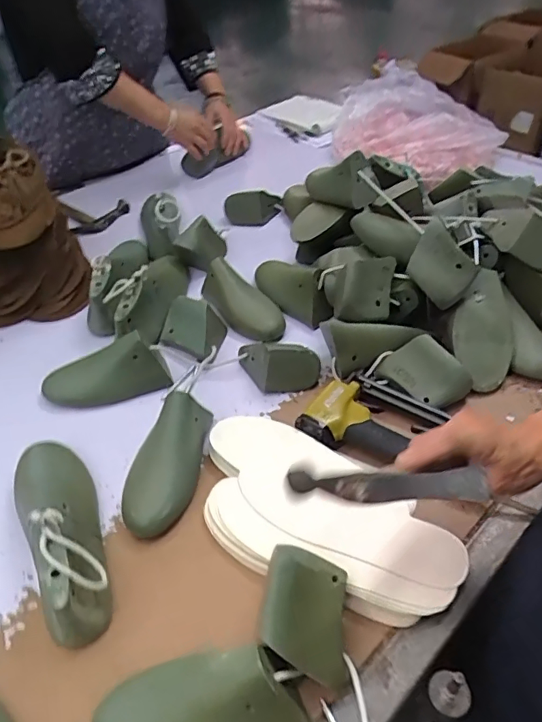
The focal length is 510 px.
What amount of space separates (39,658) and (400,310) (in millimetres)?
608

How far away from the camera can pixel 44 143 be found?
3.639 feet

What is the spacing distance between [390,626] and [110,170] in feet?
3.76

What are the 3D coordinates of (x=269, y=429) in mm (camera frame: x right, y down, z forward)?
(-2, 86, 645)

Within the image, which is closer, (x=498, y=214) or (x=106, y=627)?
(x=106, y=627)

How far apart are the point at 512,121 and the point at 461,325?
2.15 meters

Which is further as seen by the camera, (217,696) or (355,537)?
(355,537)

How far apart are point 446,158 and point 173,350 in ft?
2.38

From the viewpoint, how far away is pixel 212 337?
2.554 feet

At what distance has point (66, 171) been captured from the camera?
1.18m

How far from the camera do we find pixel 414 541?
520 millimetres

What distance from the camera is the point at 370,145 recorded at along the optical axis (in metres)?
1.13

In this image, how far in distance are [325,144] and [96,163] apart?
1.896ft

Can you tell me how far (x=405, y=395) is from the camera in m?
0.68

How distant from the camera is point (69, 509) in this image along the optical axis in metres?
0.54

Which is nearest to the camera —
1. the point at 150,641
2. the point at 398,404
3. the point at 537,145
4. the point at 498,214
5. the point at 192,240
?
the point at 150,641

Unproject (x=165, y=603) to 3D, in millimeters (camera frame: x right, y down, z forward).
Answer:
(-108, 249, 528)

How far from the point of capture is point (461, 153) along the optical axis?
1085 millimetres

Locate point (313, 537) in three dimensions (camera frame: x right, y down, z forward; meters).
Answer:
(0.044, 0.186, 0.542)

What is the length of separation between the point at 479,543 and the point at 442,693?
0.487 feet

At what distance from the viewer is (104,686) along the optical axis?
1.544 ft

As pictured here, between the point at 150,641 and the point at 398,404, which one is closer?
the point at 150,641

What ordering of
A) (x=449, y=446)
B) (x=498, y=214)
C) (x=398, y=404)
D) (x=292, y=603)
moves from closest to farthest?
(x=449, y=446) → (x=292, y=603) → (x=398, y=404) → (x=498, y=214)
